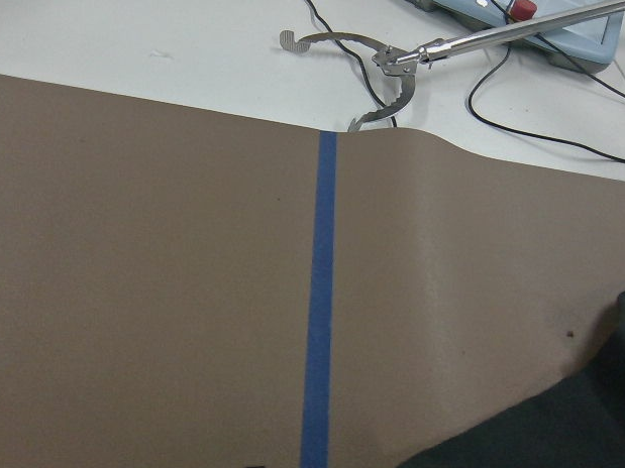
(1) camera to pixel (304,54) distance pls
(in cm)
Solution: 51.6 centimetres
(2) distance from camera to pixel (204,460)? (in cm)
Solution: 16.4 centimetres
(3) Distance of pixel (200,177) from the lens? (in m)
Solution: 0.242 metres
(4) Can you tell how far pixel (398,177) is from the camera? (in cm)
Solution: 26.2 centimetres
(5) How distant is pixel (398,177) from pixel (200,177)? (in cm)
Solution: 10.7 centimetres
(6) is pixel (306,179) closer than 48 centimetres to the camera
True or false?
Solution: true
